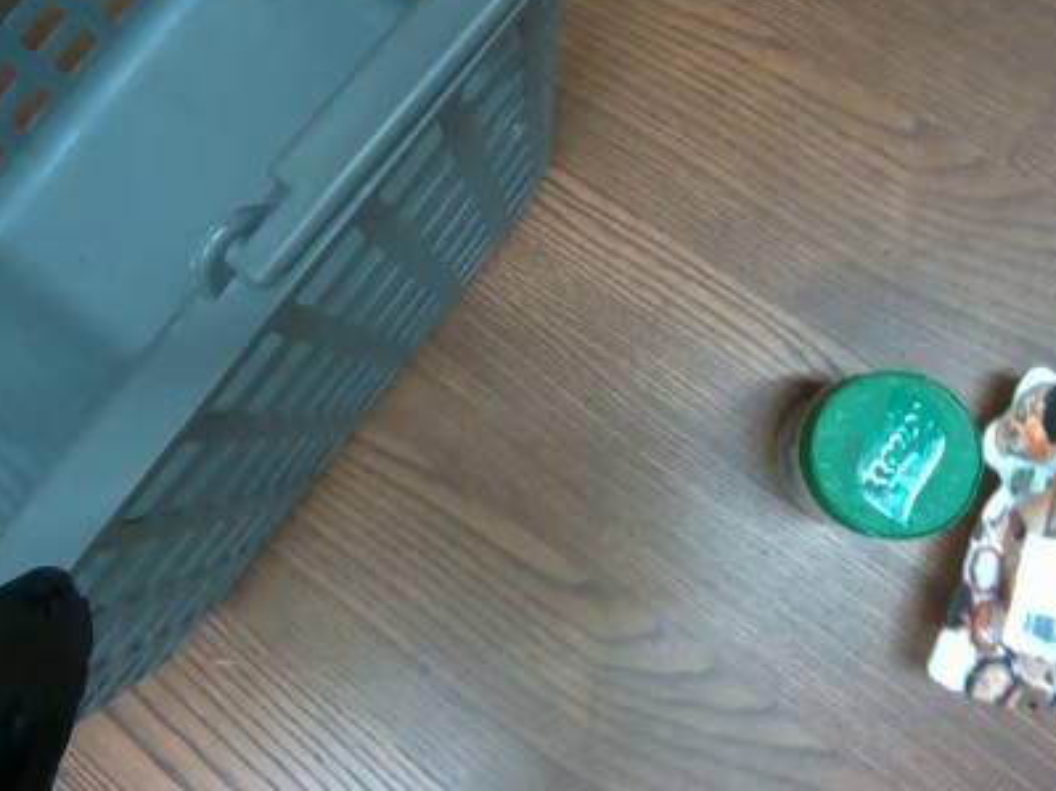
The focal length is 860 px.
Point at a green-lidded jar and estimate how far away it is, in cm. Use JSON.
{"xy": [877, 437], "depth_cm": 33.6}
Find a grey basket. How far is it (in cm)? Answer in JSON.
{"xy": [125, 91], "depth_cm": 44.5}
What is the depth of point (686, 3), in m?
0.464
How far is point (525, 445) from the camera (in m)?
0.431
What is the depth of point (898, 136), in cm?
44.1
